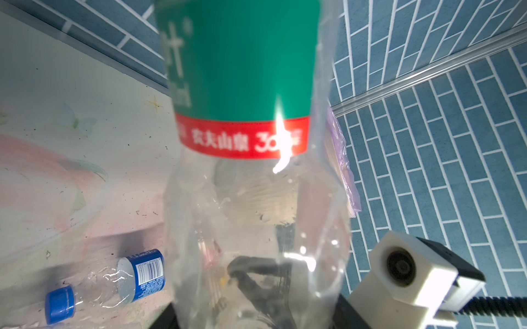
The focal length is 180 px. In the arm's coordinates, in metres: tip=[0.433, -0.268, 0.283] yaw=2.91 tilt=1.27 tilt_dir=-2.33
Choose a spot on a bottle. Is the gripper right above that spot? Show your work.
Bottle: at (123, 282)
Going straight down, the gripper lands at: (69, 291)
Gap right in the picture: about 0.044 m
Gap up in the picture: about 0.008 m
Picture right, in the arm's axes = (cos(yaw), sin(yaw)) = (cos(2.91), sin(2.91)) = (-0.973, 0.230)
Picture up, in the arm's axes = (-sin(yaw), cos(yaw)) = (-0.230, -0.973)
Move = gap right * picture right + gap up * picture up = 0.044 * (-0.973, 0.230) + 0.008 * (-0.230, -0.973) = (-0.045, 0.002) m
Goal = tip + move = (0.433, -0.268) + (-0.045, 0.002) = (0.388, -0.266) m
Distance to move = sqrt((-0.045)^2 + 0.002^2) = 0.045 m
Lined up (within 0.02 m)? 0.045 >= 0.02, so no
